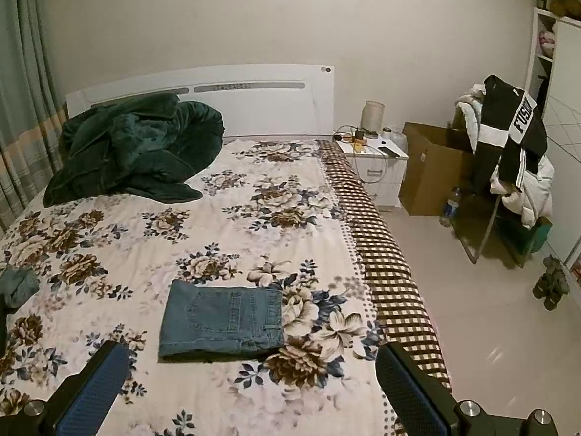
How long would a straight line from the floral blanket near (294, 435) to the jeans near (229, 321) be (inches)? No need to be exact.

approximately 13 in

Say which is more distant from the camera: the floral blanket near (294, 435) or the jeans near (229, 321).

the jeans

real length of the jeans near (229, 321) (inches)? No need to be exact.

approximately 12 in

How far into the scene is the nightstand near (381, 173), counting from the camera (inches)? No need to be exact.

approximately 73 in

